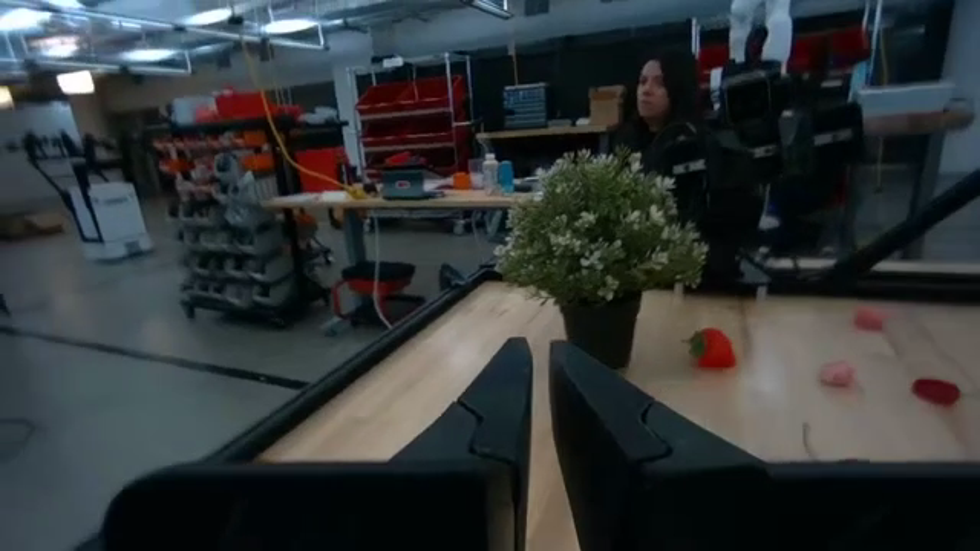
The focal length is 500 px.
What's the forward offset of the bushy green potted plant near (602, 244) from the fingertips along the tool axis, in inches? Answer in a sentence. The forward distance from the fingertips along the approach axis to the bushy green potted plant near (602, 244) is 14.2 inches.
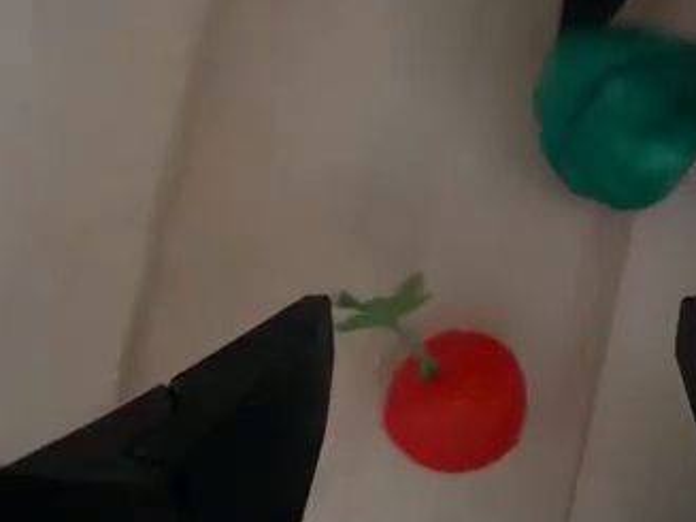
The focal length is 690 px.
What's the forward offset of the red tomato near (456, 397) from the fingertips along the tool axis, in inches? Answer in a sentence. The forward distance from the fingertips along the approach axis to the red tomato near (456, 397) is 2.2 inches.
